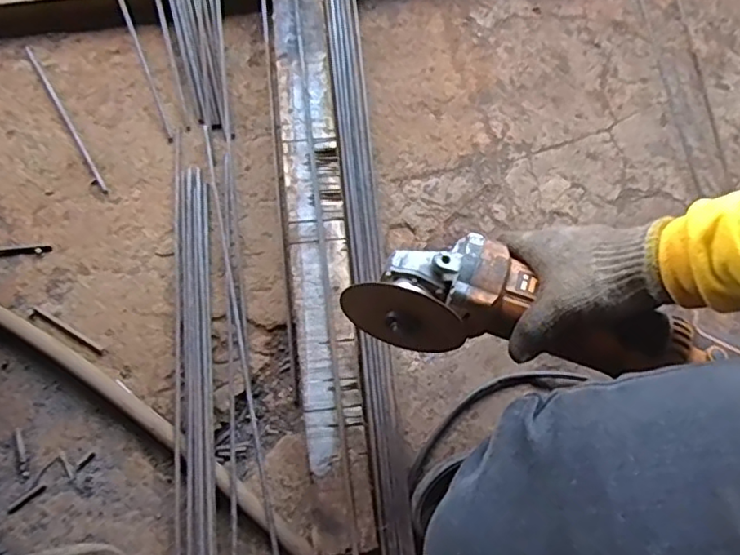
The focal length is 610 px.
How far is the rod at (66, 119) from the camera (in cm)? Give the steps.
Opposite edges: (26, 45), (106, 193)
True span ≈ 19.9 cm
Span in the image = √((106 − 26)² + (193 − 45)²) = 168 px
Distance = focal length × true span / span in the image = 610 × 19.9 / 168 = 72.3 cm
